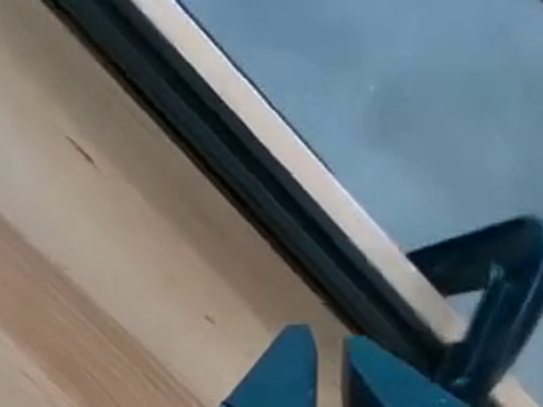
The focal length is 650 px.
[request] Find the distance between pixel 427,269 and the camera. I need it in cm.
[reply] 32.2 centimetres.
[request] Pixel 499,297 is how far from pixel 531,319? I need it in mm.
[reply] 21 millimetres.
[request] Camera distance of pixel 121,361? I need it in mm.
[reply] 240 millimetres.
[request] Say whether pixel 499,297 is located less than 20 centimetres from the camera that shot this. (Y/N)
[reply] N.
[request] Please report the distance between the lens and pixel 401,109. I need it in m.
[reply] 1.375 metres.
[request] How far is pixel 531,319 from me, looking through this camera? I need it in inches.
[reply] 10.0 inches.
